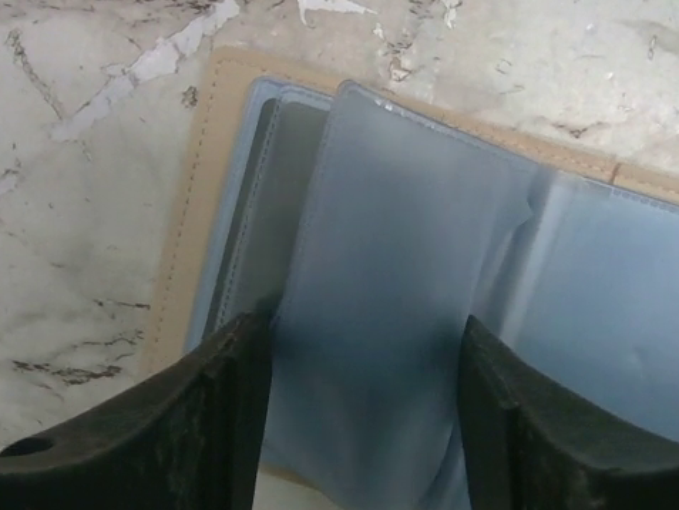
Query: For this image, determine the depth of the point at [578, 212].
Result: 147 mm
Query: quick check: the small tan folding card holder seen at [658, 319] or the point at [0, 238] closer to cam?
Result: the small tan folding card holder seen at [658, 319]
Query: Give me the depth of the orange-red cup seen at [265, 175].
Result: This image doesn't seem to have an orange-red cup in it.
